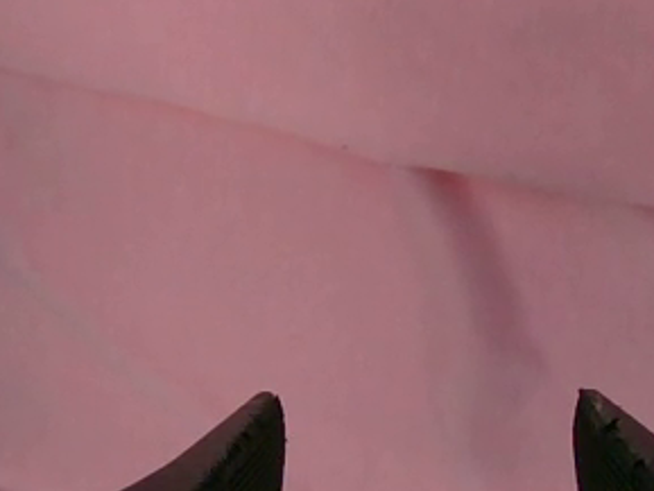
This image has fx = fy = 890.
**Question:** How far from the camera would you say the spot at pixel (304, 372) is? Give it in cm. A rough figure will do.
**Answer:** 28 cm

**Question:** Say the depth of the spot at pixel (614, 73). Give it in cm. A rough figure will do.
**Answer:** 22 cm

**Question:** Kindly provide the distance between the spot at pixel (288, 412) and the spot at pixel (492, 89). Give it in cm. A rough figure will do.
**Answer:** 12 cm

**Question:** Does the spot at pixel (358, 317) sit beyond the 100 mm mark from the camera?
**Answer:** yep

